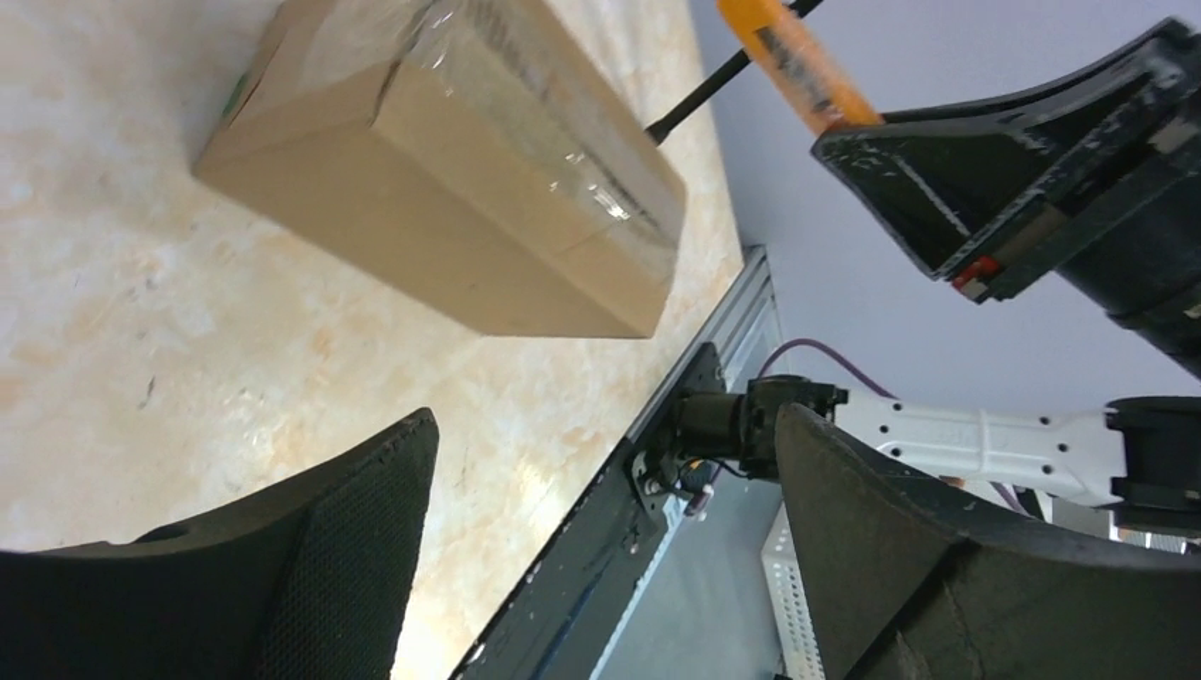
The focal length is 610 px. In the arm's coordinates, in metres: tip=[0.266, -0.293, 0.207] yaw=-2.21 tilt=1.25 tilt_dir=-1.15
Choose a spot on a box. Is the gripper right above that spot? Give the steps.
Box: pixel (431, 138)
Going straight down, the gripper lands at: (232, 411)
Gap right in the image ~ -0.004 m
Gap up in the image ~ 0.087 m
Image right, in the arm's axes = (cos(yaw), sin(yaw)) = (cos(-2.21), sin(-2.21)) = (-0.597, -0.803)
Image up, in the arm's axes = (-sin(yaw), cos(yaw)) = (0.803, -0.597)
Move = gap right * image right + gap up * image up = -0.004 * (-0.597, -0.803) + 0.087 * (0.803, -0.597) = (0.072, -0.049) m
Target = tip + move = (0.266, -0.293) + (0.072, -0.049) = (0.338, -0.342) m
Length of the move = sqrt(0.072**2 + (-0.049)**2) = 0.087 m
Lined up (within 0.02 m)? 0.087 >= 0.02, so no
